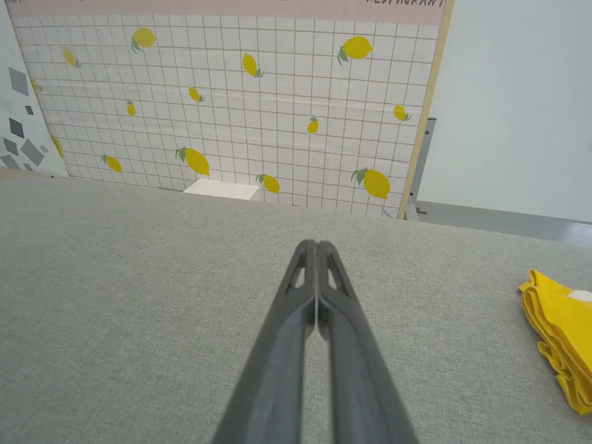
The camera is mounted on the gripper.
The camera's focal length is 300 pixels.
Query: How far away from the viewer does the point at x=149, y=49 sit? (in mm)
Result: 861 millimeters.
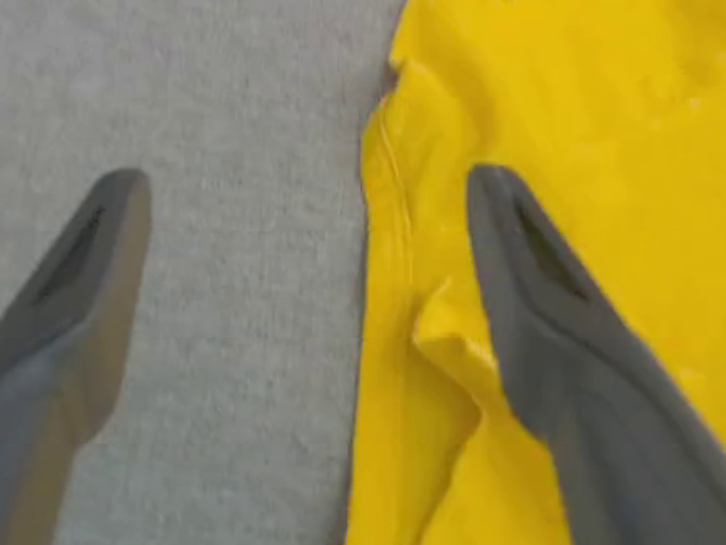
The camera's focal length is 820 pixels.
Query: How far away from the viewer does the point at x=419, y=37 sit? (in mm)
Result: 258 millimeters.
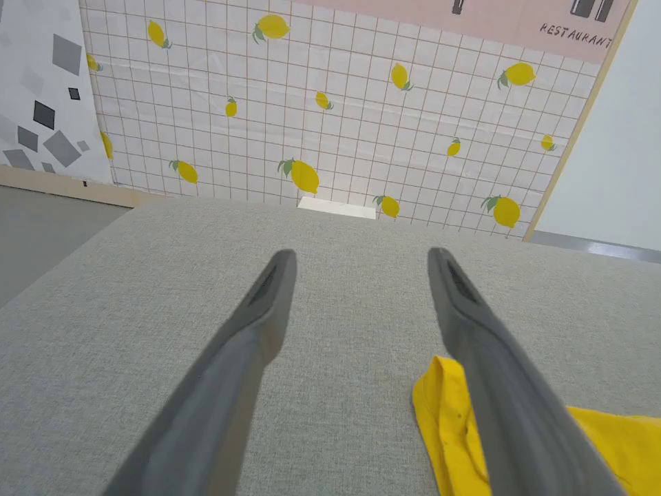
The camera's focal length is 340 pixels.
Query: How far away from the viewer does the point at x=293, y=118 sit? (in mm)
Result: 858 millimeters.
